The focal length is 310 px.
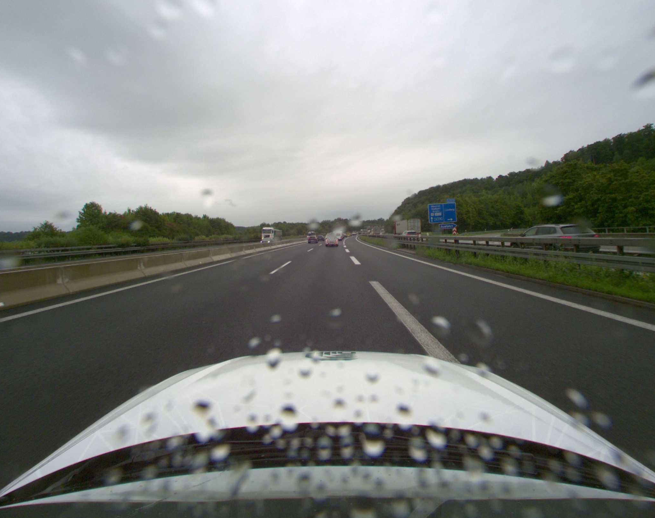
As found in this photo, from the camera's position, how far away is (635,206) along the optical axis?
27.9m

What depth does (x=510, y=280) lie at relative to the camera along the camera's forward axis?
992 centimetres

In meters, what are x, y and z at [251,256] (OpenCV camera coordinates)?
(-5.92, -0.24, 24.30)

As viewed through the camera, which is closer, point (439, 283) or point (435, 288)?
point (435, 288)

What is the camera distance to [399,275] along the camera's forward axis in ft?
38.1

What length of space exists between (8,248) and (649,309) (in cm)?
3404

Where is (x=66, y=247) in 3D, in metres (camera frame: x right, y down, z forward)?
(-23.14, -1.04, 27.38)

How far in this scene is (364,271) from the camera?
1328 centimetres

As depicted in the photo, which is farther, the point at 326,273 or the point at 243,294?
the point at 326,273

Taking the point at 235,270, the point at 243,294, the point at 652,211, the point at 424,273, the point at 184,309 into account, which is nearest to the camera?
the point at 184,309

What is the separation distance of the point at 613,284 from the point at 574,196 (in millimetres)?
35028

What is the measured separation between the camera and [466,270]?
1282cm

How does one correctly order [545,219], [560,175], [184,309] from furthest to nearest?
1. [545,219]
2. [560,175]
3. [184,309]

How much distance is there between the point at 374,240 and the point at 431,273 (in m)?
42.6

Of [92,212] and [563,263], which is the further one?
[92,212]

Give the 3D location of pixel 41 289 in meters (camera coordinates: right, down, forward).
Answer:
(-7.37, 0.75, 8.07)

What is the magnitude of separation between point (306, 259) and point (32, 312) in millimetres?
13935

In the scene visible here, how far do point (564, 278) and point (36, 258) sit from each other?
33.3 meters

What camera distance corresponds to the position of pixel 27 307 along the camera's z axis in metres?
7.27

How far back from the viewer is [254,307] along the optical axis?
6.88 metres

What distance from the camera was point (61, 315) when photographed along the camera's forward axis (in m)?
6.44

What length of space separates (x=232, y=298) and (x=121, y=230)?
8091 cm

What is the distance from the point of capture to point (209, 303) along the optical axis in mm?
7230
